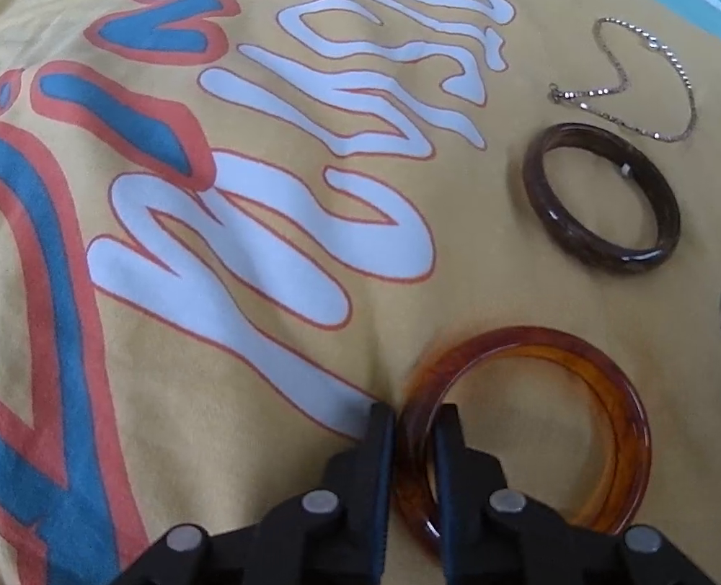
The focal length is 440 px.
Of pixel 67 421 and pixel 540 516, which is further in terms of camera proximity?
pixel 67 421

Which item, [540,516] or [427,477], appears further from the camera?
[427,477]

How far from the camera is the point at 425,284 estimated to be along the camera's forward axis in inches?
5.04

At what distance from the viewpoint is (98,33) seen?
185mm

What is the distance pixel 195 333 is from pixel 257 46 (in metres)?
0.137

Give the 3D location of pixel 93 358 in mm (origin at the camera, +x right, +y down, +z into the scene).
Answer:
(-76, 18, 108)

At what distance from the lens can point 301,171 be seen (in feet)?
0.461

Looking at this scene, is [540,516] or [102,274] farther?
[102,274]

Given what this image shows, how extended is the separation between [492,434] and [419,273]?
51 mm

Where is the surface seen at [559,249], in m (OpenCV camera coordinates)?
(0.069, -0.015, 0.144)

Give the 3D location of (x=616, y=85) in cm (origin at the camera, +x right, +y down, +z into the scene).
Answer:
(14.3, -12.1, 20.3)

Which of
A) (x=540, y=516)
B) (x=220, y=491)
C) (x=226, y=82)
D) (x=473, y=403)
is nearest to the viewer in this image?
(x=540, y=516)

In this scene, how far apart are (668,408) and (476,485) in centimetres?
8.6

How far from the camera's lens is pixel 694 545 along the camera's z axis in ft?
0.315

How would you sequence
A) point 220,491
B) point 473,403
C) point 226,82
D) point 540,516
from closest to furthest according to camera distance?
point 540,516
point 220,491
point 473,403
point 226,82

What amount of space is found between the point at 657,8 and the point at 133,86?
1.307ft

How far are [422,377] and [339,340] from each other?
24 millimetres

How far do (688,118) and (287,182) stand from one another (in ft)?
0.780

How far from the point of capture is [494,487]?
83mm

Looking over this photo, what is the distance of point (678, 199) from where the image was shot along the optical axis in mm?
166

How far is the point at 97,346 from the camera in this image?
11.0cm

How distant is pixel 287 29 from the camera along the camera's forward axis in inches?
7.23

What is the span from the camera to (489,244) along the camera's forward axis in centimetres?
13.9
